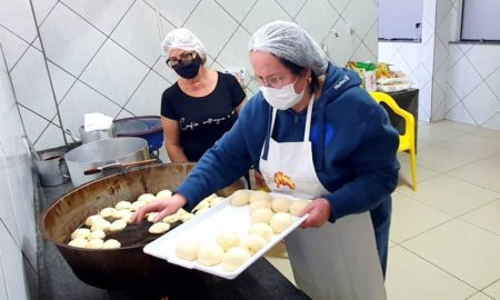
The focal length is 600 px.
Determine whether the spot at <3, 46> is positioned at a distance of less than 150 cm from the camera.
no

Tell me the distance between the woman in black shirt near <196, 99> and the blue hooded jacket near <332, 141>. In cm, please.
about 118 cm

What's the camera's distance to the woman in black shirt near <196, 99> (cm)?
about 301 cm

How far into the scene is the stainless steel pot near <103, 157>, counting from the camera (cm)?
about 285 cm

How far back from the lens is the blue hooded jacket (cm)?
about 200 cm

